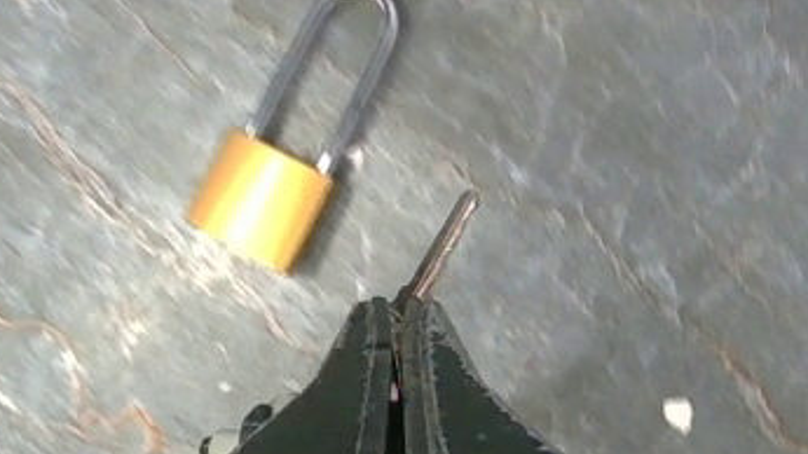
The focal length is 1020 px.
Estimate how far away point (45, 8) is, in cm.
27.3
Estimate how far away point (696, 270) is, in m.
0.231
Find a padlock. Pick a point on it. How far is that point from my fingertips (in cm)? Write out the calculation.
Where the fingertips would meet: pixel (401, 321), depth ≈ 14.9 cm
Padlock: pixel (265, 190), depth ≈ 24.1 cm
Ahead = object depth - fingertip depth = 24.1 - 14.9 = 9.2 cm
Right of the fingertips ≈ -3.3 cm
Down from the fingertips ≈ -2.1 cm
Distance = √(ahead² + right² + down²) = √(9.2² + (-3.3)² + (-2.1)²) = 10.0 cm
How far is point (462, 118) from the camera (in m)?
0.246
